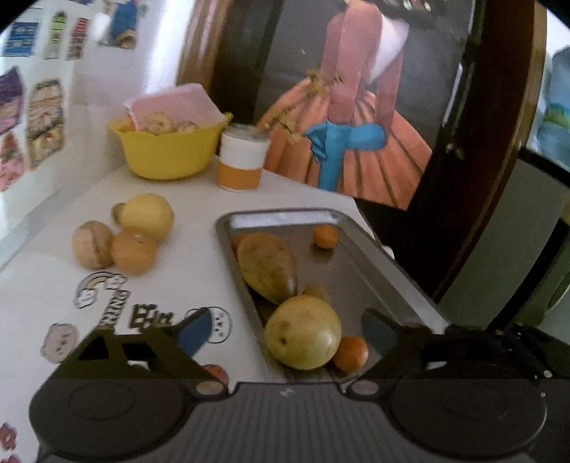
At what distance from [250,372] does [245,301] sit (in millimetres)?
68

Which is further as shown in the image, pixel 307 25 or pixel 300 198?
pixel 307 25

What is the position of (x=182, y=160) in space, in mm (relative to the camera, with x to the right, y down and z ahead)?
(-162, -137, 375)

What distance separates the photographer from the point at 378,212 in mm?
890

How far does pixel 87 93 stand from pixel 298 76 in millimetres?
557

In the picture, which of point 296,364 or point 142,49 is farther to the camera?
point 142,49

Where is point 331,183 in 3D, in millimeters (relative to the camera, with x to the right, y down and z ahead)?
(142, -204, 816)

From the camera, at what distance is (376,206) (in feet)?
2.874

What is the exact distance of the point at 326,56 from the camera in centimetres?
59.3

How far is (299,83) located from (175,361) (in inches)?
29.70

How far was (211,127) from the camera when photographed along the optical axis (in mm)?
360

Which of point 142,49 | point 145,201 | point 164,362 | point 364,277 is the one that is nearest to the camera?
point 164,362

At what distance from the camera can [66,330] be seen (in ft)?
0.490

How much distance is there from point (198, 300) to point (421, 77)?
86.1 centimetres

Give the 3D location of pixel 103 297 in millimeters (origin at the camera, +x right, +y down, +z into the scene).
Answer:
(-163, 44, 191)

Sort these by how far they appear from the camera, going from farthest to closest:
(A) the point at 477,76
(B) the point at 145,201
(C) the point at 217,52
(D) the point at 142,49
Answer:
(A) the point at 477,76 > (C) the point at 217,52 > (D) the point at 142,49 > (B) the point at 145,201

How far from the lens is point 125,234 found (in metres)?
0.213

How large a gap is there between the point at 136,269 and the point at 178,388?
192 millimetres

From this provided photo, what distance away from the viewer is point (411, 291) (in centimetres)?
28.5

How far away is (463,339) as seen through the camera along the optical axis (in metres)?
0.078

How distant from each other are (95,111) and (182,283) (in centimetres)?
31.7

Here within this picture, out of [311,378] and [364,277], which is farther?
[364,277]

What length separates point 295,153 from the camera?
758 mm
